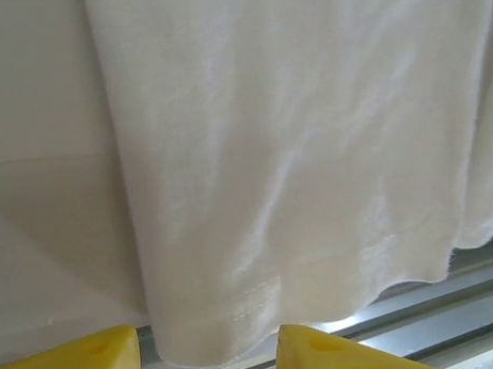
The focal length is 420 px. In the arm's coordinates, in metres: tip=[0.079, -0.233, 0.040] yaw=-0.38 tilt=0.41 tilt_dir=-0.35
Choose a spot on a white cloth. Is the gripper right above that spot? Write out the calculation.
White cloth: pixel (210, 330)
Where the gripper would land: (168, 280)
Gap right in the image ~ 0.010 m
Gap up in the image ~ -0.017 m
Image right, in the arm's axes = (cos(yaw), sin(yaw)) = (cos(-0.38), sin(-0.38)) = (0.929, -0.371)
Image up, in the arm's axes = (-sin(yaw), cos(yaw)) = (0.371, 0.929)
Move = gap right * image right + gap up * image up = 0.010 * (0.929, -0.371) + (-0.017) * (0.371, 0.929) = (0.003, -0.020) m
New position = tip + move = (0.079, -0.233) + (0.003, -0.020) = (0.082, -0.253) m
Distance to move = sqrt(0.003**2 + (-0.020)**2) = 0.02022 m
Lined up (within 0.02 m)? 0.02022 >= 0.02, so no
